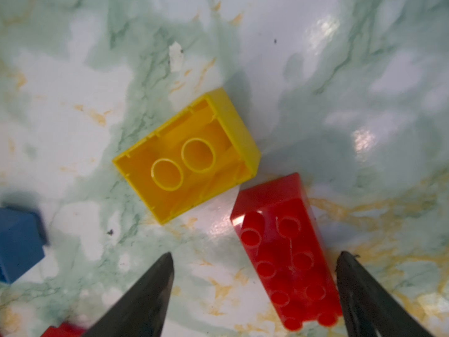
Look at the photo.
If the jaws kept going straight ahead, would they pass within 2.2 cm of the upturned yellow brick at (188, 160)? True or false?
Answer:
false
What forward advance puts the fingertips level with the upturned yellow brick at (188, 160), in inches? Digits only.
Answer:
0.2
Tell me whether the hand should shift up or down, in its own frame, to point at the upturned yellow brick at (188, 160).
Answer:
up
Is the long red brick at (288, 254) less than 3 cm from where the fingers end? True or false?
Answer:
true
